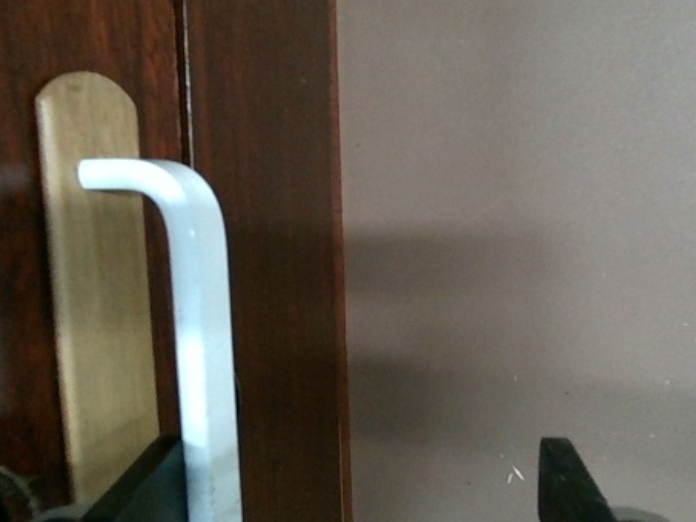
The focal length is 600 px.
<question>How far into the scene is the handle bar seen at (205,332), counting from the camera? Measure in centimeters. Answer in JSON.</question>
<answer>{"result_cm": 14}</answer>
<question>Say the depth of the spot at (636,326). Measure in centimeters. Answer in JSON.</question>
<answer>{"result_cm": 24}</answer>
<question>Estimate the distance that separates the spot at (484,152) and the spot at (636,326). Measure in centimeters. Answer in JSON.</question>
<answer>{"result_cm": 10}</answer>
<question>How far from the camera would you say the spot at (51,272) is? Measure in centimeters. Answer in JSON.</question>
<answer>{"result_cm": 13}</answer>
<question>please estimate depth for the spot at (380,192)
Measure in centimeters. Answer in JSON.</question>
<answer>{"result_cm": 28}</answer>
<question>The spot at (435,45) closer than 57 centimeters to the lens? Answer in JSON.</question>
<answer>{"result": true}</answer>
